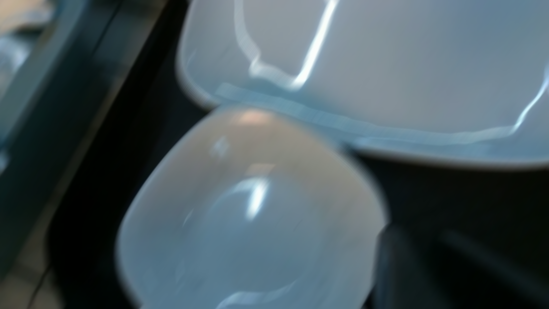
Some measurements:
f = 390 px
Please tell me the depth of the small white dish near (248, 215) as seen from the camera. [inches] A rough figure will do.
9 inches.
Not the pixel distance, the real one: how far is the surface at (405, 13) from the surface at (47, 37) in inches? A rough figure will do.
They're about 8 inches apart.
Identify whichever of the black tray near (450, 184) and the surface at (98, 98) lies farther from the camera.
My answer is the surface at (98, 98).
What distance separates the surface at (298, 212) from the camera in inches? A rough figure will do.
I'd estimate 9 inches.
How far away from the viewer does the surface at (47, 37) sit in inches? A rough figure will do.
Approximately 7 inches.
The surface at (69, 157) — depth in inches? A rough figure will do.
Roughly 10 inches from the viewpoint.
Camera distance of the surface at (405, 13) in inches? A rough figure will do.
I'd say 9 inches.
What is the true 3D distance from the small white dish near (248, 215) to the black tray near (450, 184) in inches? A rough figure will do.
4 inches or so.
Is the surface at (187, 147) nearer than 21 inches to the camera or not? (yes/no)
yes
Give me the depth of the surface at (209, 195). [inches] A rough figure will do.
9 inches, roughly.
